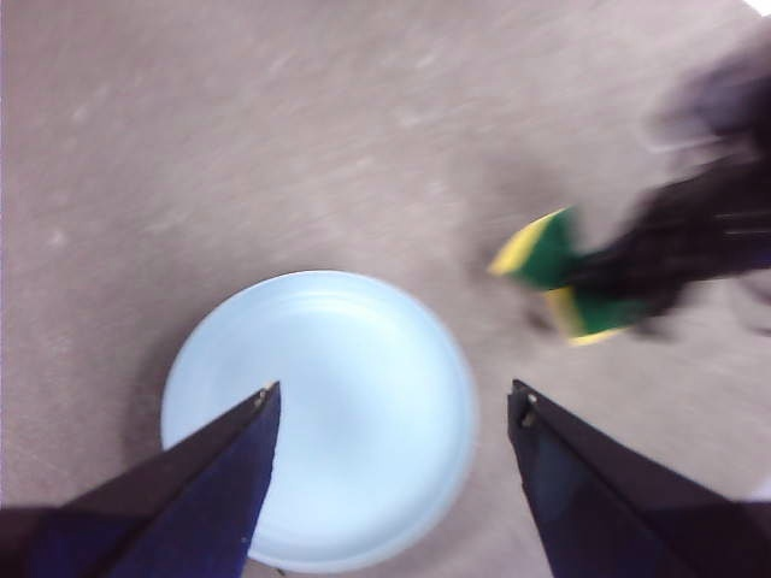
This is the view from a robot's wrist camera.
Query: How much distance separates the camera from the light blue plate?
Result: 380 millimeters.
